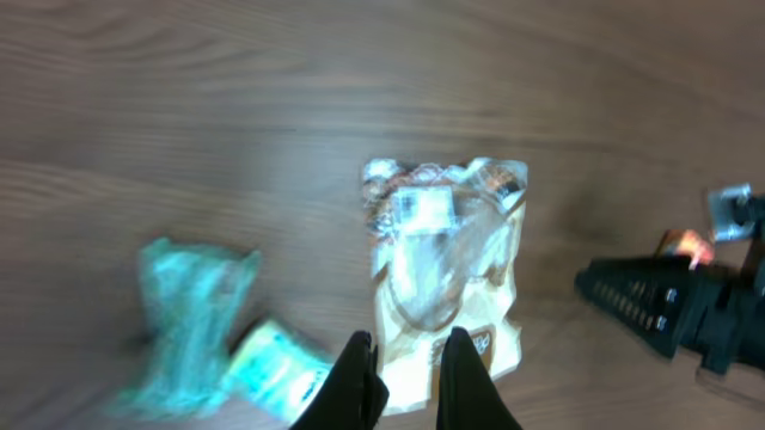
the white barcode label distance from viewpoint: 35.8 cm
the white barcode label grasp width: 5.5 cm
